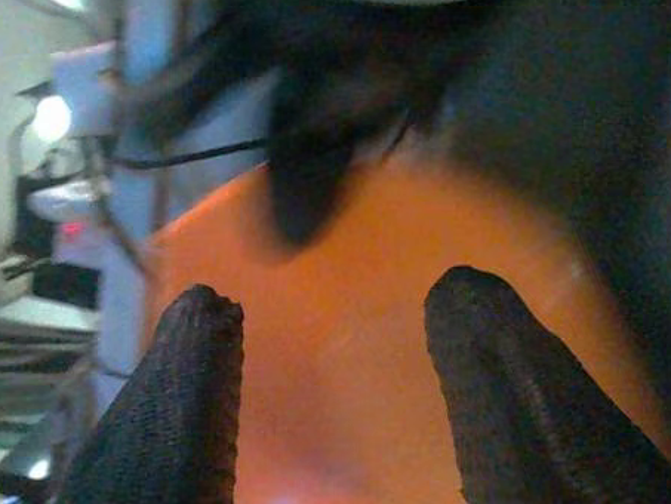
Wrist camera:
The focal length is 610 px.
> depth from camera for the point at [462, 406]
Reply in plain English.
3.3 in.
> Quick one: depth of the point at [224, 304]? Reply in plain English.
Close to 3.5 in.
> What depth does the camera see the point at [77, 206] at? Reply in plain English.
Maybe 19.2 in.
> am i right that the point at [237, 206] is further from camera than the point at [522, 320]
yes
> Give the depth of the point at [308, 242] relative to the camera. Reply in plain English.
Roughly 7.9 in.
> distance camera the point at [449, 297]
Reply in plain English.
Maybe 3.8 in.
